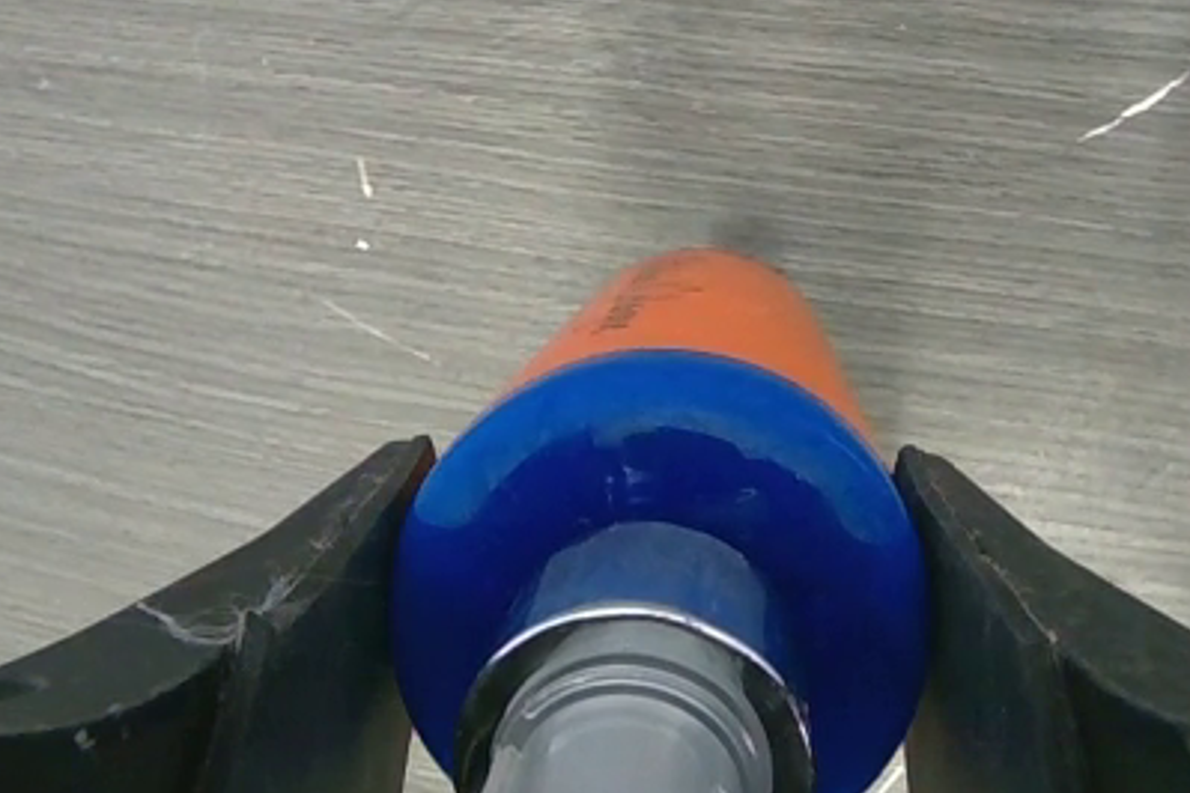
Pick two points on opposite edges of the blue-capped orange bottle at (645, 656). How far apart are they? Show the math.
Physical span ≈ 5.4 cm
Opposite edges: (402, 687), (926, 621)
Span in the image = √((926 − 402)² + (687 − 621)²) = 528 px
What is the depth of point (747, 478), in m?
0.114
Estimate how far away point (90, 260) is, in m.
0.328
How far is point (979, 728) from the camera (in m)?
0.095
